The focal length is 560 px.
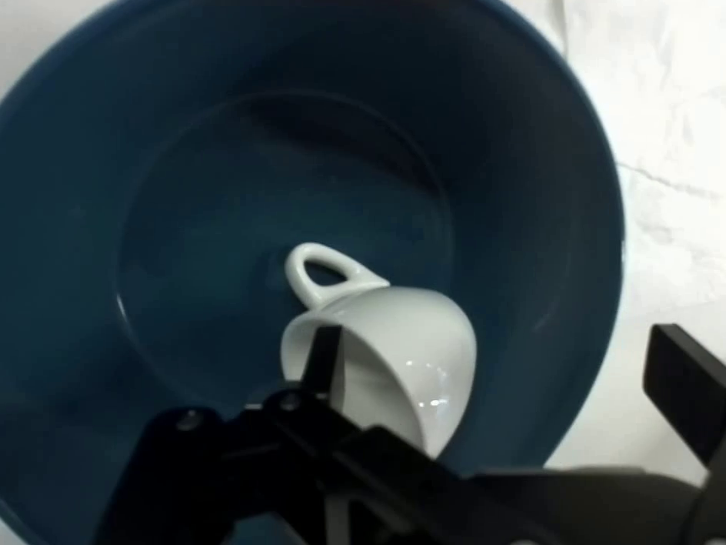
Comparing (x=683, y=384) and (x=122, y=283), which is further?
(x=122, y=283)

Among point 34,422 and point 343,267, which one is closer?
point 34,422

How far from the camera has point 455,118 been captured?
0.177 metres

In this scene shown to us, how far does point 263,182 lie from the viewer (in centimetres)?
18.7

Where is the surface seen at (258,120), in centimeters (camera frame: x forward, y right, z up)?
(17.8, -3.2, 4.8)

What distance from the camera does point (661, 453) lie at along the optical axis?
317 mm

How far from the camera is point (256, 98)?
17.4 cm

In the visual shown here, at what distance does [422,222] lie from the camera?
21.0cm

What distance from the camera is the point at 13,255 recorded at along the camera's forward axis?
0.416 ft

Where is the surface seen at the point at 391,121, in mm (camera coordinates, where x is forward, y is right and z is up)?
(188, 9, 50)

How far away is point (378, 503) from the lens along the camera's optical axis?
0.084 metres

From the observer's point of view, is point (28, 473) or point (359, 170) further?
point (359, 170)

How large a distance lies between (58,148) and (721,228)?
0.286 meters

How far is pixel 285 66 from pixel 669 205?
0.192 m

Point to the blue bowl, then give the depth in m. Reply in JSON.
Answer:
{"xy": [533, 195], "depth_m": 0.181}

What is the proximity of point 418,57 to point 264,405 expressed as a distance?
3.93 inches

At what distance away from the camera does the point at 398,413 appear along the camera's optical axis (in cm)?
17.4

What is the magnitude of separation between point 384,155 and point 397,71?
1.50 inches
